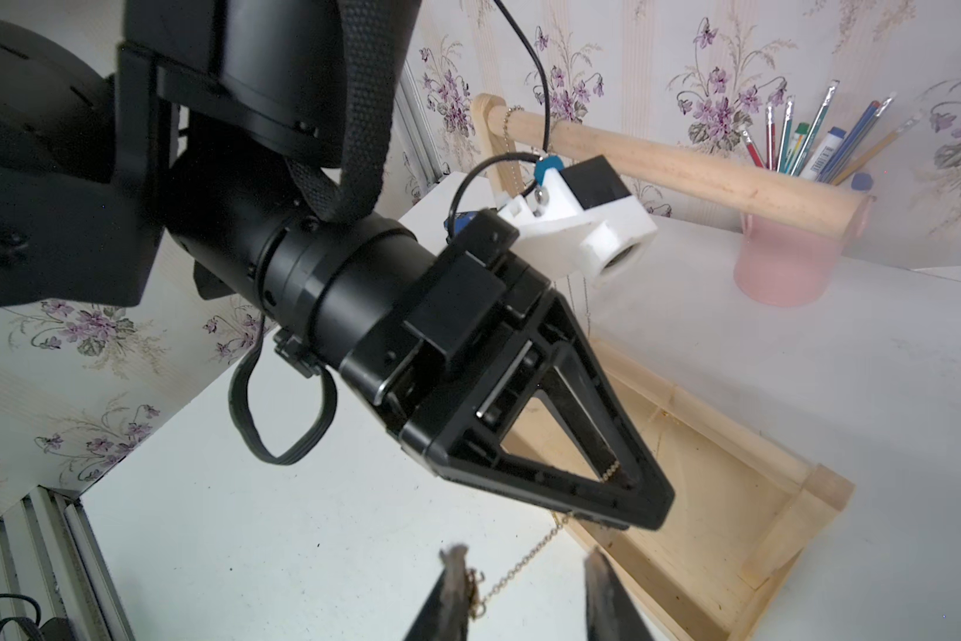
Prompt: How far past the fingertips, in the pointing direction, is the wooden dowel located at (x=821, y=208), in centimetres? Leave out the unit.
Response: 10.1

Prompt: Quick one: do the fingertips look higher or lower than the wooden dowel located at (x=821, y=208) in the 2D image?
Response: lower

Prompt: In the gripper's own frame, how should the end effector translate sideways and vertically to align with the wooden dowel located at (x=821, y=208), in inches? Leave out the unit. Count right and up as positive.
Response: (+4.7, +2.5)

